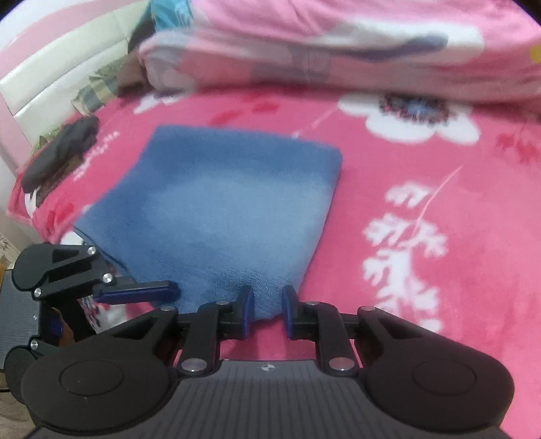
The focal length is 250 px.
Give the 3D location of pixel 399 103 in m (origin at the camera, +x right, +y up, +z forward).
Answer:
(0.224, 0.221, 0.354)

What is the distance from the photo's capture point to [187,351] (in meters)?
0.062

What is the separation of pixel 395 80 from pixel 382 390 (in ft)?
1.486

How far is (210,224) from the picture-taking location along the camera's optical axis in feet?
0.667

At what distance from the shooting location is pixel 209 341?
0.068 m

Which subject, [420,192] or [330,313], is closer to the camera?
[330,313]

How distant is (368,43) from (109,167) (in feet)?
1.580

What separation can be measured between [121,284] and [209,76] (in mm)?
516

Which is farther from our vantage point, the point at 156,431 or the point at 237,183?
the point at 237,183

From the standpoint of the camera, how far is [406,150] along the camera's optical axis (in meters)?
0.273

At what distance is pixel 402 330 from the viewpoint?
0.072 metres

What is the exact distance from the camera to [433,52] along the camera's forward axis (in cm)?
24.8

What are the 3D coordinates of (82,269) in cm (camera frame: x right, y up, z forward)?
(-14.1, -2.8, 15.1)

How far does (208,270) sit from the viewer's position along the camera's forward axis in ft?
0.588

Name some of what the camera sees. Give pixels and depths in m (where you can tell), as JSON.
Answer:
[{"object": "pink floral blanket", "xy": [423, 189], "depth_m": 0.226}, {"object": "dark garment", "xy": [64, 149], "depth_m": 0.441}, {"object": "folded pink quilt", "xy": [338, 44], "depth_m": 0.301}, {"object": "white headboard", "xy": [51, 77]}, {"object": "folded blue fleece cloth", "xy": [229, 203], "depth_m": 0.217}]

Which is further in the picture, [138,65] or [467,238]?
[138,65]

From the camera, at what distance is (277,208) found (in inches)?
8.23

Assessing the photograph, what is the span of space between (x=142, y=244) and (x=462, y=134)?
1.451ft
